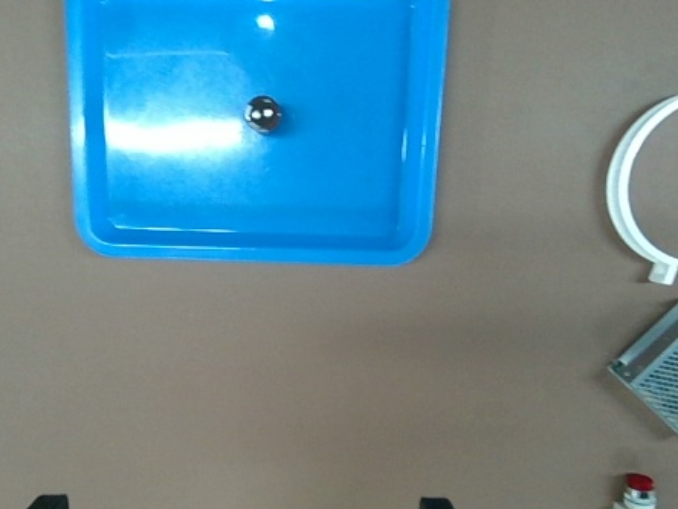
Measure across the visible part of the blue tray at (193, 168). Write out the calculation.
True span ≈ 33.2 cm
Edge pixels: (71, 102), (439, 112)
Span in the image = √((439 - 71)² + (112 - 102)²) = 368 px
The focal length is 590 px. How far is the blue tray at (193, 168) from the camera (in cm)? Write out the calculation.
Distance from the camera = focal length × true span / span in the image = 590 × 33.2 / 368 = 53.2 cm
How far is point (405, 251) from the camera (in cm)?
55.3
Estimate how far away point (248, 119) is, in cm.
54.7
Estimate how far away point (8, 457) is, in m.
0.64
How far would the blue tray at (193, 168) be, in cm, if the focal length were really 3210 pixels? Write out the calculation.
Distance from the camera = focal length × true span / span in the image = 3210 × 33.2 / 368 = 289.6 cm
